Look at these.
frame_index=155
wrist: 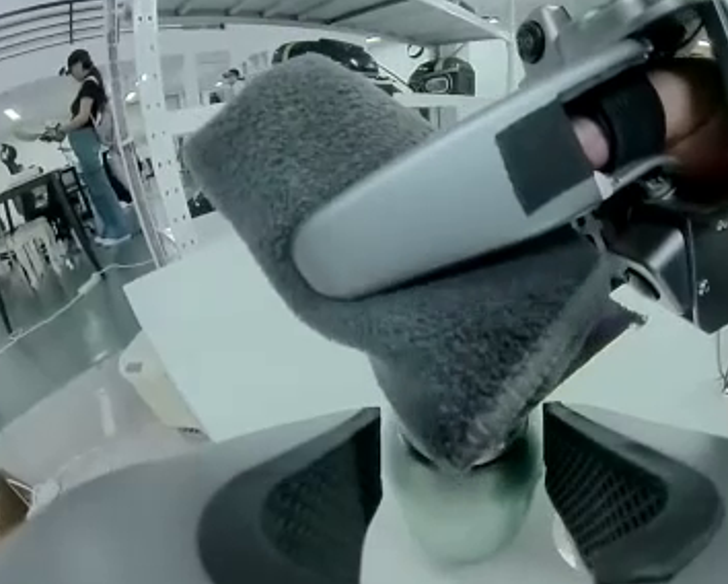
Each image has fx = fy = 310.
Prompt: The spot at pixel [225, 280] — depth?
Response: 49.5 cm

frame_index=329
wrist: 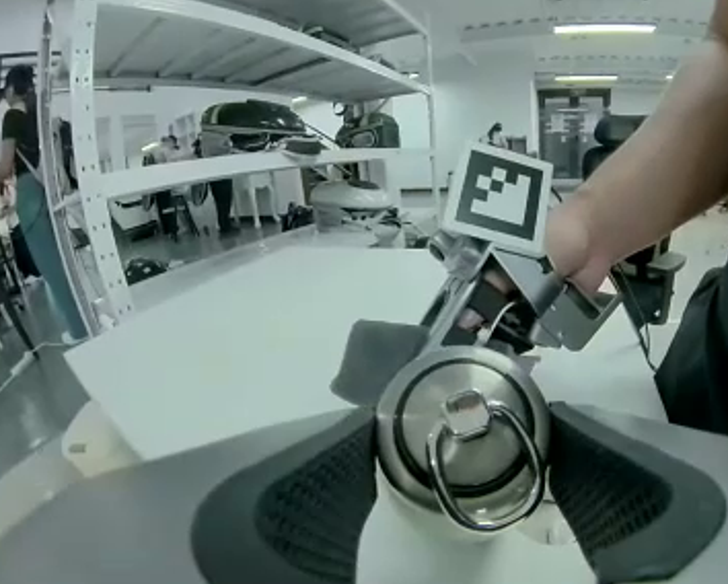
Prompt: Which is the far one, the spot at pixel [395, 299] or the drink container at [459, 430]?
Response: the spot at pixel [395, 299]

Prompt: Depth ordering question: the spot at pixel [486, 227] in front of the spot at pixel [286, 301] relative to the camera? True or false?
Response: true

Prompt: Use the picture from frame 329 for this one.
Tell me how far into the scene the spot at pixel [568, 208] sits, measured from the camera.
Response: 19.2 cm

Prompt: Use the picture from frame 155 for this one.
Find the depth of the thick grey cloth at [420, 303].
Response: 9.7 cm

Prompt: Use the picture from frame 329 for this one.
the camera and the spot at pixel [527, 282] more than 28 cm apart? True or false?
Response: false

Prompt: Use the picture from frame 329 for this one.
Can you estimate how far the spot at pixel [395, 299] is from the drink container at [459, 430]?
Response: 40.4 cm

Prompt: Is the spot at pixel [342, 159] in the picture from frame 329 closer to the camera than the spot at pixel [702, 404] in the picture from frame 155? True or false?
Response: false

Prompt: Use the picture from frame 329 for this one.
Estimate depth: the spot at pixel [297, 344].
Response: 40.8 cm

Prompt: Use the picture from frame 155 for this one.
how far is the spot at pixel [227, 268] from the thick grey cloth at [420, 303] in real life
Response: 50.4 cm

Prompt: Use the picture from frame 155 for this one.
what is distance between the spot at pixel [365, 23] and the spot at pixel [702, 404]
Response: 178.8 cm

